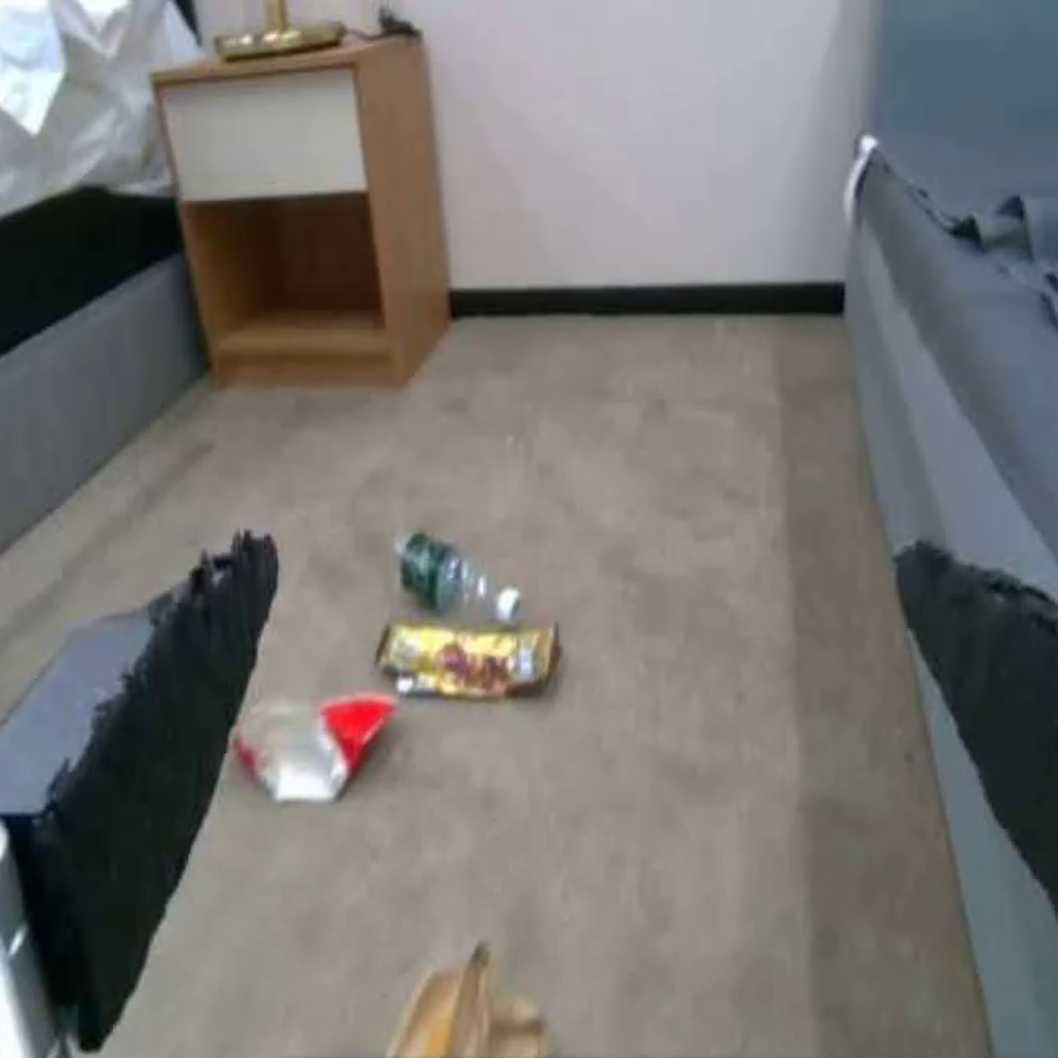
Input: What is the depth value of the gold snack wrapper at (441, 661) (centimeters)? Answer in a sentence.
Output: Relative to the camera, the gold snack wrapper at (441, 661) sits at a depth of 84.7 centimeters.
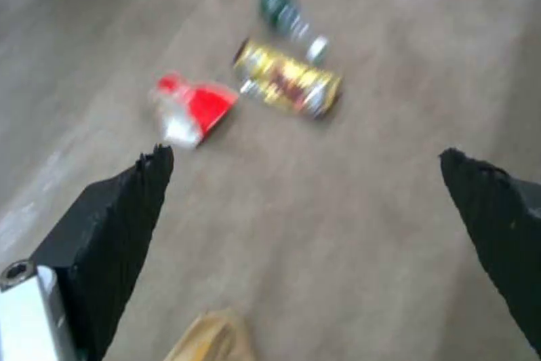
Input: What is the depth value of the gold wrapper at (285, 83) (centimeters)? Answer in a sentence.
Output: Relative to the camera, the gold wrapper at (285, 83) sits at a depth of 59.7 centimeters.
